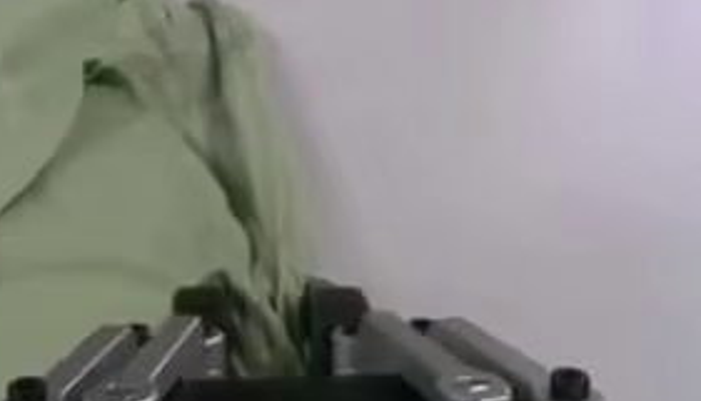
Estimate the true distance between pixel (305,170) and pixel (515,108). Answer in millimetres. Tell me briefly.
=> Around 99 mm.
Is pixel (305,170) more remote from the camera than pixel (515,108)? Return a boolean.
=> False
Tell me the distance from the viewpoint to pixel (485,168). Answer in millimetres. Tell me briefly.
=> The camera is 305 mm from pixel (485,168).
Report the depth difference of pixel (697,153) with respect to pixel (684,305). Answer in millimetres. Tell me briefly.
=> 69 mm, approximately.
